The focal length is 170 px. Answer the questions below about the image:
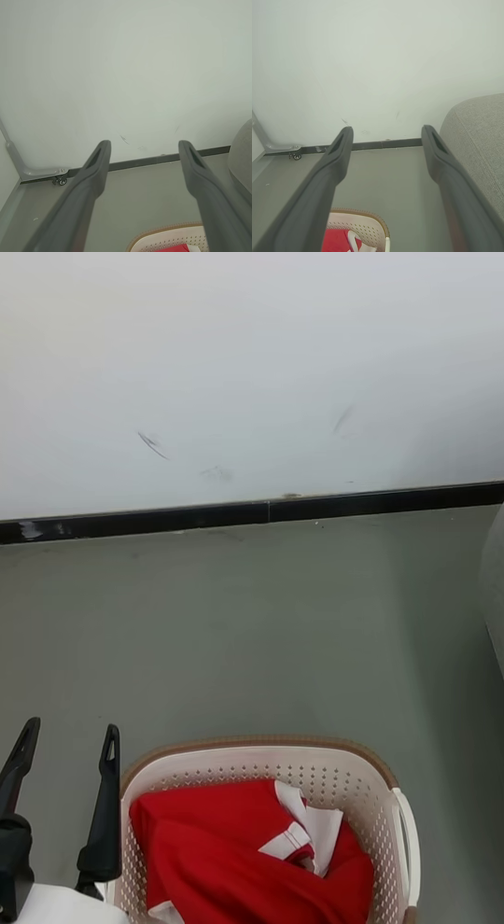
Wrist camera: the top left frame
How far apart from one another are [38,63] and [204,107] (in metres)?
0.735

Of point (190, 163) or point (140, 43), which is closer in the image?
point (190, 163)

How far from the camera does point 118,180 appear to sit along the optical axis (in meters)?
0.832

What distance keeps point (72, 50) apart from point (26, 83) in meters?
0.221

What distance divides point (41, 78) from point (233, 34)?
2.629 ft

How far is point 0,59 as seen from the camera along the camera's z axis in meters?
0.675

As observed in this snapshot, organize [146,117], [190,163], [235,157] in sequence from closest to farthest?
[190,163]
[235,157]
[146,117]

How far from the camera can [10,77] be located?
0.702 m

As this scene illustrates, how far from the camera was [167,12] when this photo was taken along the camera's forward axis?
2.064 ft

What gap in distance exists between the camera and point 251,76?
744 mm

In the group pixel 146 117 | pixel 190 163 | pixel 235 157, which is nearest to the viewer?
pixel 190 163

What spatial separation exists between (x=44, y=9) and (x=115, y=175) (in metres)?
0.734

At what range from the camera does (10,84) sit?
27.99 inches

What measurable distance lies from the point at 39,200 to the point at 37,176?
4.19 inches

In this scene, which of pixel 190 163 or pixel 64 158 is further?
pixel 64 158

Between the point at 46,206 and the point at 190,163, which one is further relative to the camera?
the point at 46,206

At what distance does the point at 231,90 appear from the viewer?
767mm

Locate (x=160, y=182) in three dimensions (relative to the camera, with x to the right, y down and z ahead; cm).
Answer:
(16.2, 26.9, 78.9)

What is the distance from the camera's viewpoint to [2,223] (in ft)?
2.141

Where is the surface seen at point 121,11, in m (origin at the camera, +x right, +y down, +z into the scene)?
(-0.014, -0.412, 0.626)

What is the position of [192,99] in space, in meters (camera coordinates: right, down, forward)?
(0.315, -0.127, 0.777)

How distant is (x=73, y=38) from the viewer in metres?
0.658

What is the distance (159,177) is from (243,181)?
1.213ft
